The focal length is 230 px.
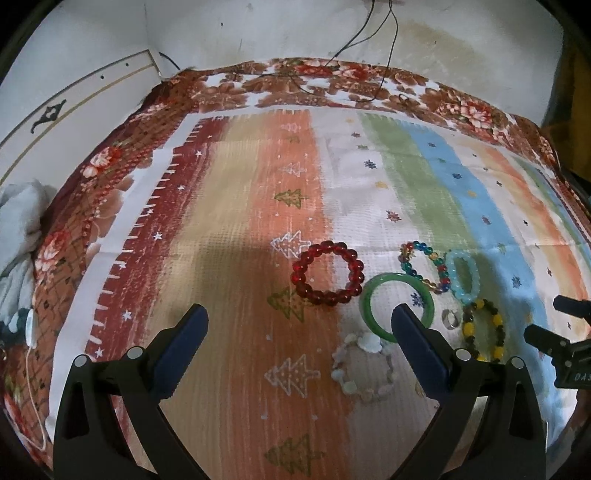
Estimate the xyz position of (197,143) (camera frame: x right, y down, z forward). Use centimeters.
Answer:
(-20.4, -20.2, 38.9)

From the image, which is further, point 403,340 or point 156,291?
point 156,291

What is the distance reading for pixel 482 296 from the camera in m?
0.204

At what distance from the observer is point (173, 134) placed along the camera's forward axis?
413 millimetres

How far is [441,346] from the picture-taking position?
0.070 meters

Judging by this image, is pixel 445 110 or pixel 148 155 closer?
pixel 148 155

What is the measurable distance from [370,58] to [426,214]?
821 mm

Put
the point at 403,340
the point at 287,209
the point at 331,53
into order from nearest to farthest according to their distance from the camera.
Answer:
1. the point at 403,340
2. the point at 287,209
3. the point at 331,53

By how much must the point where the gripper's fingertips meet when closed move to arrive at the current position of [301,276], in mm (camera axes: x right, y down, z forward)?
(2, -4, 90)

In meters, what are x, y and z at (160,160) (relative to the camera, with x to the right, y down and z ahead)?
(-0.262, -0.157, 0.349)

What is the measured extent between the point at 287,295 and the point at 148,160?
37.8cm

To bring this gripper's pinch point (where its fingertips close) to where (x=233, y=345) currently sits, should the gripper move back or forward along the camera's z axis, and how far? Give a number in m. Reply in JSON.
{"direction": "forward", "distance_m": 0.043}

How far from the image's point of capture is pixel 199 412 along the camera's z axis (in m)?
0.131

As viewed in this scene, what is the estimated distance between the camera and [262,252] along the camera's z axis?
0.773 feet

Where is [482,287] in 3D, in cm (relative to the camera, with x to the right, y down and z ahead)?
(22.9, 5.4, 21.2)

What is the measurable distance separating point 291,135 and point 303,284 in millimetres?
304

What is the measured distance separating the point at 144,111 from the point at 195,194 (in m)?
0.537

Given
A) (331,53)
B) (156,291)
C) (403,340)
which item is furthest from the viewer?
(331,53)

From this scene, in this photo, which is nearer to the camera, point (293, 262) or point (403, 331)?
point (403, 331)

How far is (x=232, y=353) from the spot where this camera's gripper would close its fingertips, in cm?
8.8

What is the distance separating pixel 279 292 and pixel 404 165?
312mm

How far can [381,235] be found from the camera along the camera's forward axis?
25.5 cm

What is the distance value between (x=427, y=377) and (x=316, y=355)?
0.391ft

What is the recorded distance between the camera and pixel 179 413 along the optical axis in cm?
12.7

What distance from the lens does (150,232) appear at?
248 mm

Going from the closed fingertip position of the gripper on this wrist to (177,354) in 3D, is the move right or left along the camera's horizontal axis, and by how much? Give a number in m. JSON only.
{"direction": "left", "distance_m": 0.049}

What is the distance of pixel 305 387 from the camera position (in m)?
0.153
